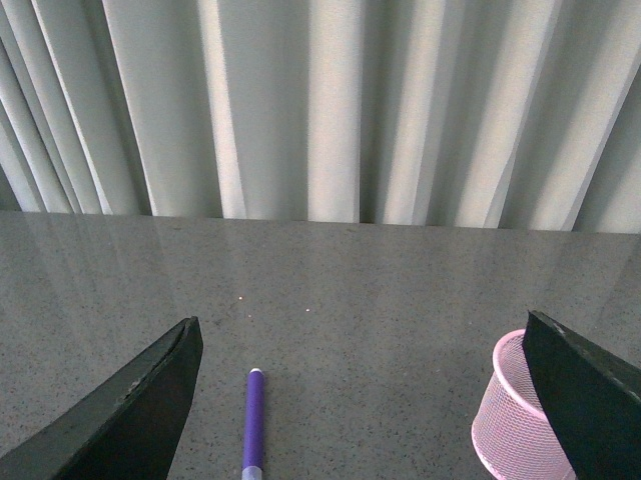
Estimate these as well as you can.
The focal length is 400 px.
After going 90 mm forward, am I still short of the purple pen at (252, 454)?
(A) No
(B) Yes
(B) Yes

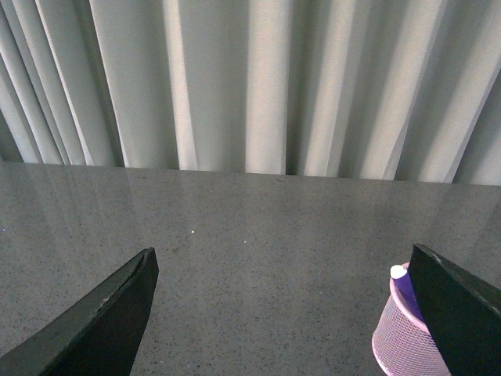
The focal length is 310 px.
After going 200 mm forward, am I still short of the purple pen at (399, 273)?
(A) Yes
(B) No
(B) No

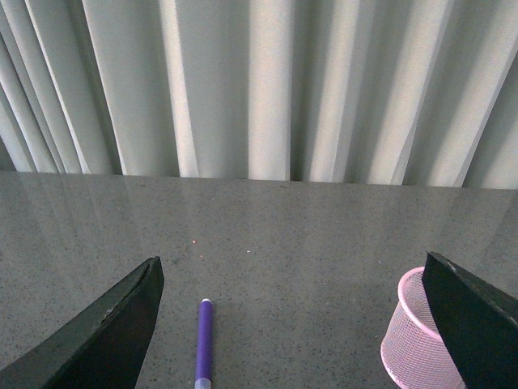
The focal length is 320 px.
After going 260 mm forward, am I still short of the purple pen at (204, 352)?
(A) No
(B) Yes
(A) No

